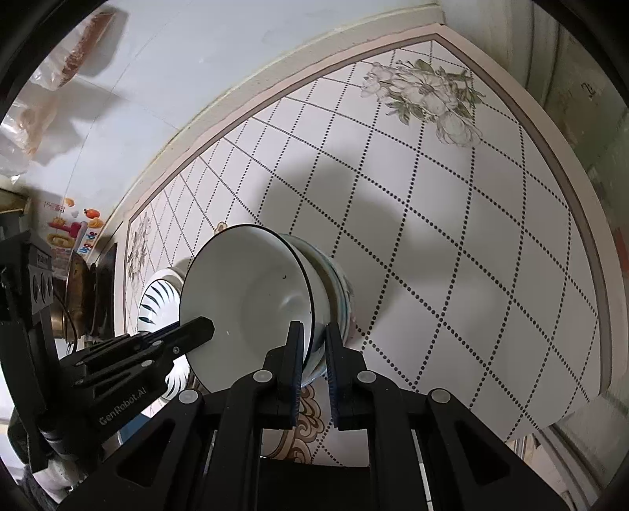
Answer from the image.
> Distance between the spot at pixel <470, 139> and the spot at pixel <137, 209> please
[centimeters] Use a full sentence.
The direct distance between the spot at pixel <470, 139> and the spot at pixel <137, 209> works out to 71.9 centimeters.
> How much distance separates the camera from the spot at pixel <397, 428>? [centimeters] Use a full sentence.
Relative to the camera, the spot at pixel <397, 428> sits at a depth of 5.4 centimeters.
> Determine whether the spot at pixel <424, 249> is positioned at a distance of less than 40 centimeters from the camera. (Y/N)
Y
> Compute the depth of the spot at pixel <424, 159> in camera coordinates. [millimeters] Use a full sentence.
The spot at pixel <424, 159> is at a depth of 203 millimeters.
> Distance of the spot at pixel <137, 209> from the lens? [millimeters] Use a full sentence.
The spot at pixel <137, 209> appears at a camera distance of 520 millimeters.
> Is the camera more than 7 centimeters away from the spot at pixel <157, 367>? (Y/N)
Y
